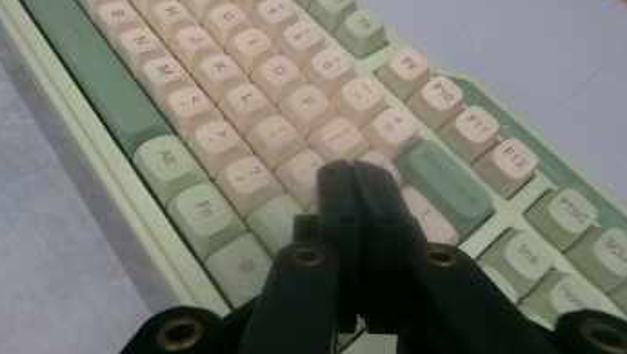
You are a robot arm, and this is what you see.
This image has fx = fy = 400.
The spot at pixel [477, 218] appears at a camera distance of 5.4in.
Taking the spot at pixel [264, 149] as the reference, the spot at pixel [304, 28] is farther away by 1.1in.
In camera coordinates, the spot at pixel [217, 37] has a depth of 6.7in.
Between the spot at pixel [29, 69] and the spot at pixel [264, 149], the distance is 4.2in.
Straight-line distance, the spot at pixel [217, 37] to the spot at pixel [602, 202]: 6.7in.
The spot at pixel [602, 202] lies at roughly 6.0in from the camera.
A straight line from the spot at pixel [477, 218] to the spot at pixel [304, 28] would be 4.1in long.
